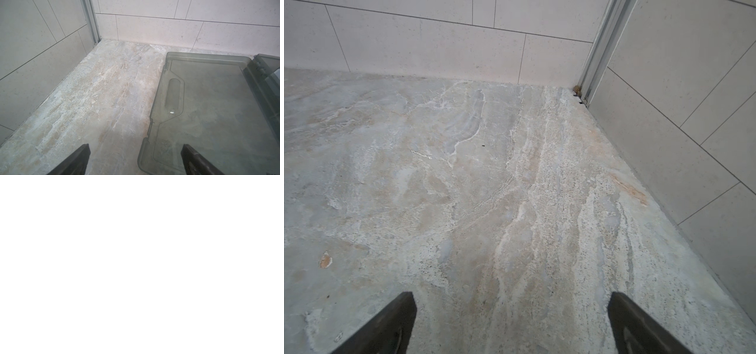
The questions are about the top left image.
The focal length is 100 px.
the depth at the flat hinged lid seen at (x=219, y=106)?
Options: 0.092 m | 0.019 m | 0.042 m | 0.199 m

0.199 m

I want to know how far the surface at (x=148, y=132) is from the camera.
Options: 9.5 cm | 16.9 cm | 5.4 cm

16.9 cm

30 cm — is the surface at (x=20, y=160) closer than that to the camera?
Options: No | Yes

Yes

